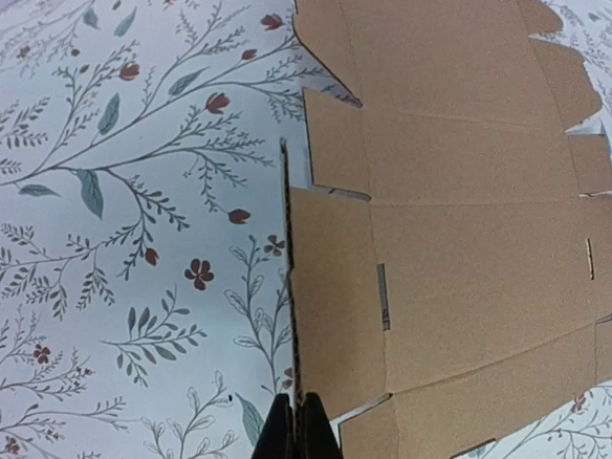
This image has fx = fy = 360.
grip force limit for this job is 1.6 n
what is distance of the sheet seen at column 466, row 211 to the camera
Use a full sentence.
In this image, the depth of the sheet seen at column 466, row 211 is roughly 19 centimeters.
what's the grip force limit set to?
it's set to 1.6 n.
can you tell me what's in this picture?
a flattened piece of cardboard with flaps and slots lies on a white surface with a floral pattern, with dark gripper tips at the bottom edge.
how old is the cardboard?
i can't tell its age from the photo.
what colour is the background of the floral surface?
it's white or very pale grey.
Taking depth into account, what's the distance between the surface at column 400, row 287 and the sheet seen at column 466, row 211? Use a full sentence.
The Euclidean distance from the surface at column 400, row 287 to the sheet seen at column 466, row 211 measures 6 centimeters.
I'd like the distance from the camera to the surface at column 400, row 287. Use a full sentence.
The depth of the surface at column 400, row 287 is 18 centimeters.
